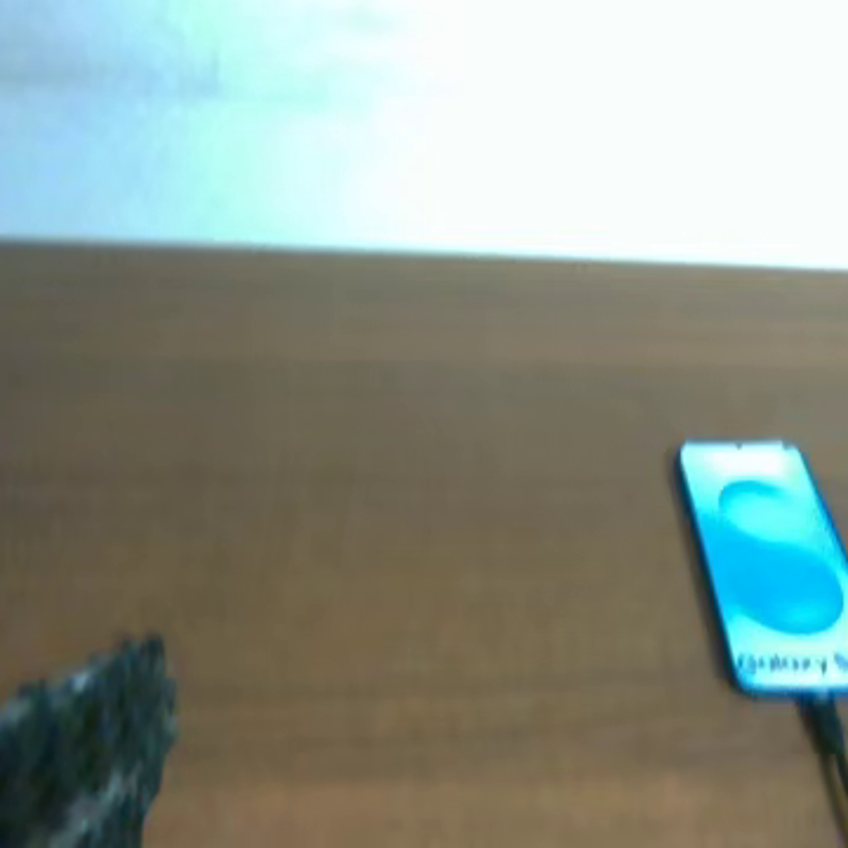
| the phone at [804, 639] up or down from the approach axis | down |
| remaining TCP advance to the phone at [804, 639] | 20 cm |
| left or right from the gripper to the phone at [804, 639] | right |
